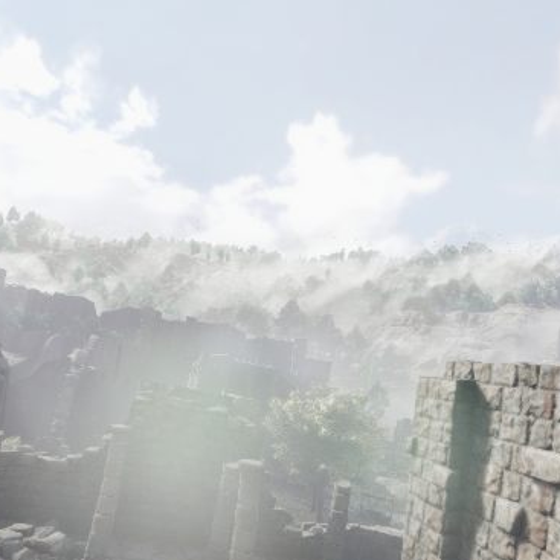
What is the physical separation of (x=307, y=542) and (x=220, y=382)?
27.1m

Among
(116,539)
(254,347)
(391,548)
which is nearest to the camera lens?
(116,539)

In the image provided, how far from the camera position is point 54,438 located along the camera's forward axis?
25.2m

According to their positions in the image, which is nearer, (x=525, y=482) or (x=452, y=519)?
(x=525, y=482)

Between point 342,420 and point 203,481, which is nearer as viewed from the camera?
point 203,481

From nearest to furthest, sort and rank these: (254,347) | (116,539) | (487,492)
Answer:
(487,492) < (116,539) < (254,347)

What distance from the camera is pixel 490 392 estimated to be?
7999 mm

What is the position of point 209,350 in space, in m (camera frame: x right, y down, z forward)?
(-8.75, 9.07, 58.52)

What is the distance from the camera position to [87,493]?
1556 centimetres

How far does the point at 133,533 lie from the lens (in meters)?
15.7

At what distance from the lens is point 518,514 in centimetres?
680

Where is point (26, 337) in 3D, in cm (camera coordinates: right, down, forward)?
(-3120, 758, 5753)

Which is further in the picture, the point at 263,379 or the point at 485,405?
the point at 263,379

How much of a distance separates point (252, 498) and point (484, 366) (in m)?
6.06

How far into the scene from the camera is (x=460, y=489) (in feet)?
26.3

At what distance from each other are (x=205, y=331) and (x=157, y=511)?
4331 cm

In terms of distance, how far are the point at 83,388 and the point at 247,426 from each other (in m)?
18.4

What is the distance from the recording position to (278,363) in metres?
68.1

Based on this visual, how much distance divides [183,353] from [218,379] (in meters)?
15.8

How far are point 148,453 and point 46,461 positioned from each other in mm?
3341

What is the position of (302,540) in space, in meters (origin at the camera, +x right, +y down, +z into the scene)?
(0.78, 9.57, 17.02)

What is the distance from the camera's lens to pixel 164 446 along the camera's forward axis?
1646 centimetres

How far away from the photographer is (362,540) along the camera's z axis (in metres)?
17.4
